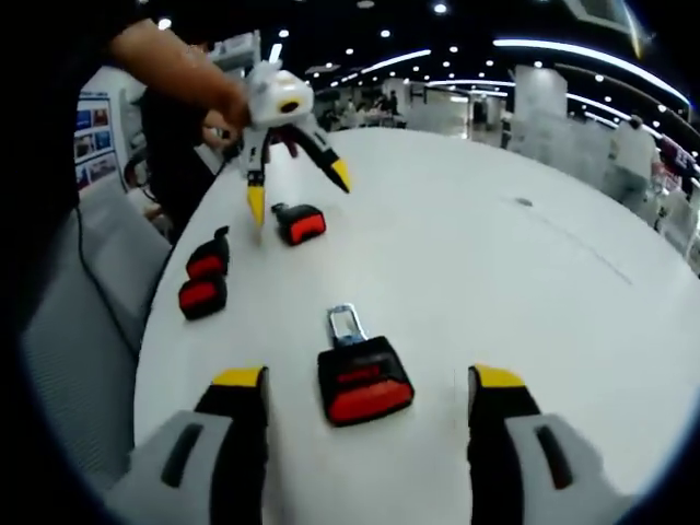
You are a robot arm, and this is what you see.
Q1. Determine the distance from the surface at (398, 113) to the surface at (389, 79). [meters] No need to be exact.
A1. About 1.02 meters.

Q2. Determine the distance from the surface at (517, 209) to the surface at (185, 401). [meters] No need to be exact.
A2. About 0.50 meters.

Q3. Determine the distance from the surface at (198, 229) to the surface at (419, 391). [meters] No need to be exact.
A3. About 0.47 meters.

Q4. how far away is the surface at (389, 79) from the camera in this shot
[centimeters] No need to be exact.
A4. About 442 centimeters.

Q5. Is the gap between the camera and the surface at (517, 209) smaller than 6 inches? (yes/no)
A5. No.

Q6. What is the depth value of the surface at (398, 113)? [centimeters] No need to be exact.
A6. About 490 centimeters.

